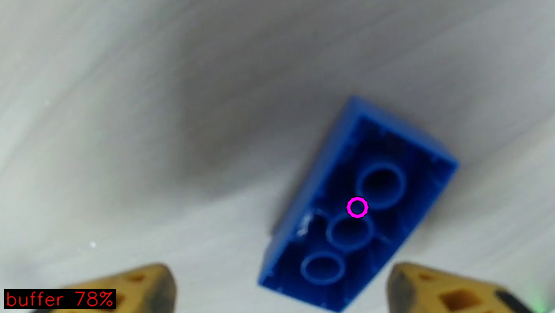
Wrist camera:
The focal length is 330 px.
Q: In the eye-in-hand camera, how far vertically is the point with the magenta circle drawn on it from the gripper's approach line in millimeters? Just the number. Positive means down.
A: -28
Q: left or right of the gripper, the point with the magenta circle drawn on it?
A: right
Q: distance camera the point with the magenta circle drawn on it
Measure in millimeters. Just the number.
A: 81
